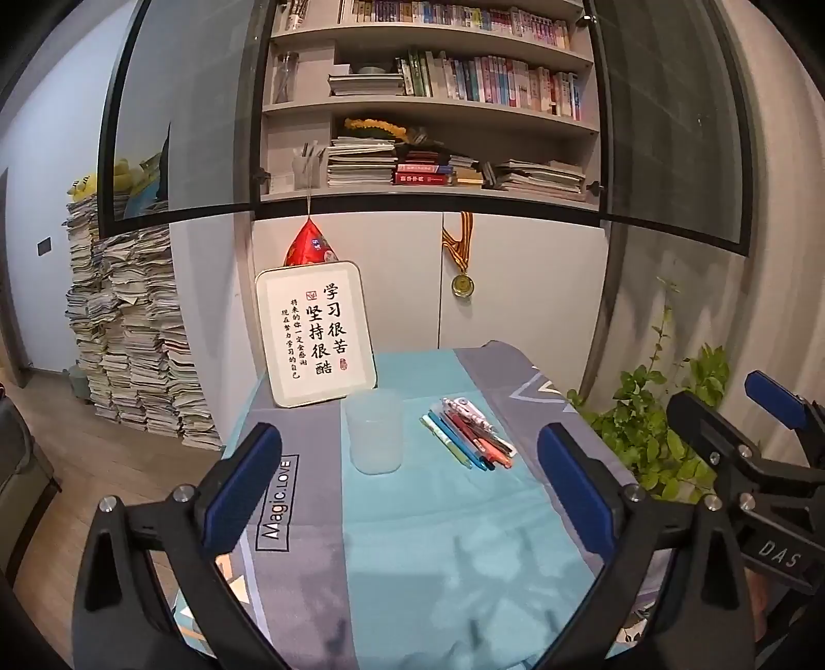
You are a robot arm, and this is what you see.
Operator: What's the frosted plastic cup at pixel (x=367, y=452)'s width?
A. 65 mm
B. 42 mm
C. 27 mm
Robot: A.
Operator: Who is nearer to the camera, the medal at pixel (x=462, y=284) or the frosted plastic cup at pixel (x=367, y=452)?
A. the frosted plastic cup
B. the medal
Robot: A.
